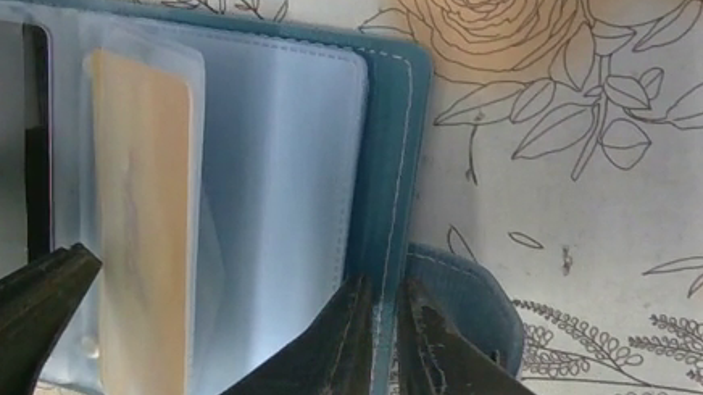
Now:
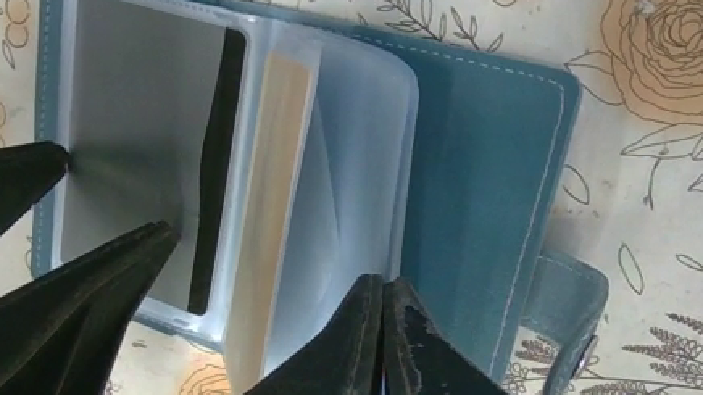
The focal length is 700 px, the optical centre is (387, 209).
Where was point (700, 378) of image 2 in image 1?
[554, 367]
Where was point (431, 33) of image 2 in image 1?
[211, 8]
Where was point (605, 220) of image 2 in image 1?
[428, 201]
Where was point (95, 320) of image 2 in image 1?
moved
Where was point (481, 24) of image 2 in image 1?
out of view
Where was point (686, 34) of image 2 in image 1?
out of view
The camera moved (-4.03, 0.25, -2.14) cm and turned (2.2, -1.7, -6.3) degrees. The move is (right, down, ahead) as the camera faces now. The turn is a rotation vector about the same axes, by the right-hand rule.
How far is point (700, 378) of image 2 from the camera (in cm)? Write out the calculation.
In image 1: (554, 367)
Lens distortion: small
With the camera's turn undone = (554, 367) rotated by (-2.2, 1.7, 6.3) degrees = (558, 416)
Shift in x = 558 - 700 = -142 px
Pixels from centre = 558 - 387 = 171 px
Depth = (focal length * move right - pixels from centre * move ahead) / shift = (700 * (-4.03) - 171 * (-2.14)) / (-142) = (-2821 - (-365.94)) / (-142) = -2455.06 / (-142) = 17.3 cm
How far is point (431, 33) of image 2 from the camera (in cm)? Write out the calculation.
In image 1: (211, 8)
Lens distortion: small
With the camera's turn undone = (211, 8) rotated by (-2.2, 1.7, 6.3) degrees = (256, 21)
Shift in x = 256 - 431 = -175 px
Pixels from centre = 256 - 387 = -131 px
Depth = (focal length * move right - pixels from centre * move ahead) / shift = (700 * (-4.03) - (-131) * (-2.14)) / (-175) = (-2821 - 280.34) / (-175) = -3101.34 / (-175) = 17.7 cm
